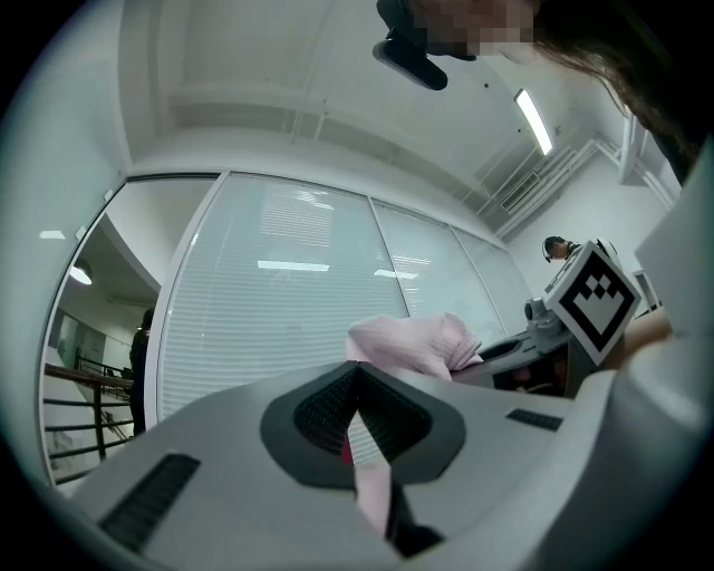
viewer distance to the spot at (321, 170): 127.7 centimetres
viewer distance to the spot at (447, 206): 209.2 centimetres
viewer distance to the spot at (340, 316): 70.2 centimetres
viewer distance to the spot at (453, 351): 14.8 centimetres
